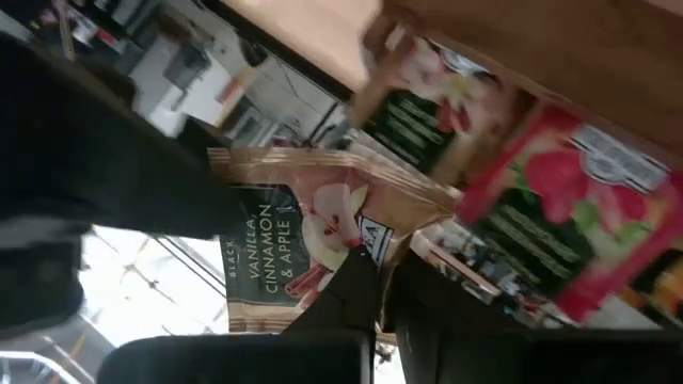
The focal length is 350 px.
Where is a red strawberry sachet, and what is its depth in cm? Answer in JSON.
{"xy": [572, 207], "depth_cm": 14.6}
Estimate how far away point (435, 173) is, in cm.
18.3
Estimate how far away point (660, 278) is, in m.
0.15
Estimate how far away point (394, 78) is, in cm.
17.6
